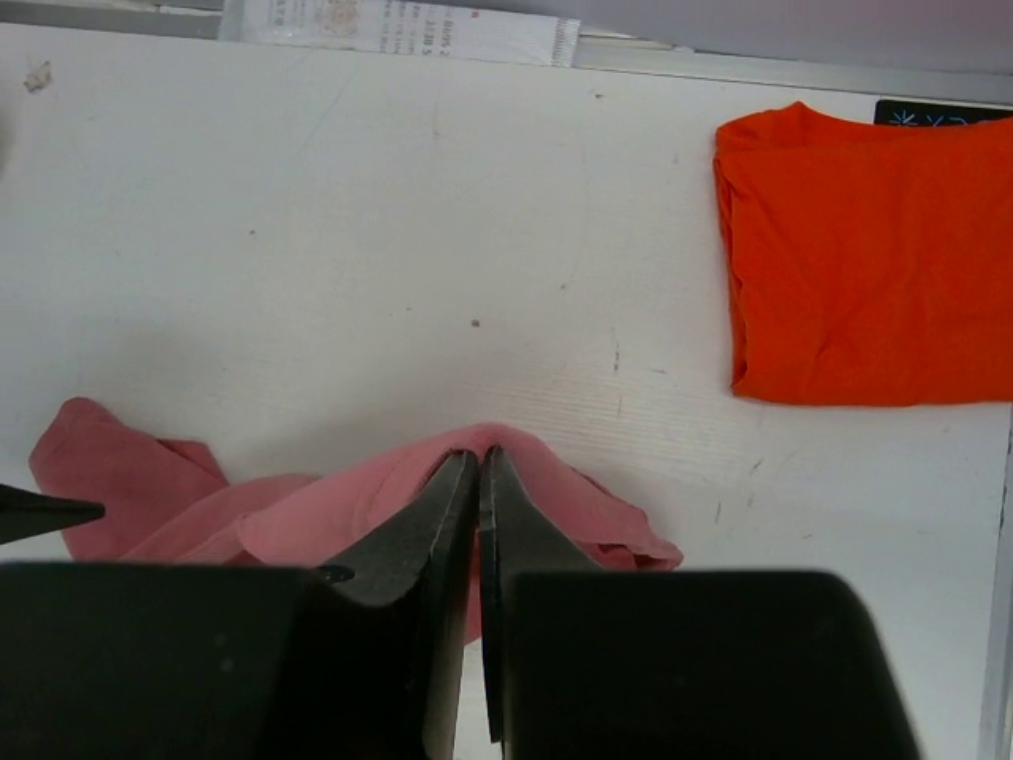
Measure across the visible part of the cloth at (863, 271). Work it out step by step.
Real size ≈ 20.7 cm
Edges: (863, 125), (863, 404)
Size in the image = 404 − 125 = 279 px
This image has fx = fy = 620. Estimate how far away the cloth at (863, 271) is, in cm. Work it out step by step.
Distance = focal length × real size ÷ size in the image = 620 × 20.7 ÷ 279 = 46.0 cm
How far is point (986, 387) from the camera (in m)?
0.41
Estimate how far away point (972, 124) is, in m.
0.43
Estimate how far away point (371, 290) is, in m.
0.50
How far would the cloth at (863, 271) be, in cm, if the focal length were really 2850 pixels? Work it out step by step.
Distance = focal length × real size ÷ size in the image = 2850 × 20.7 ÷ 279 = 211.5 cm
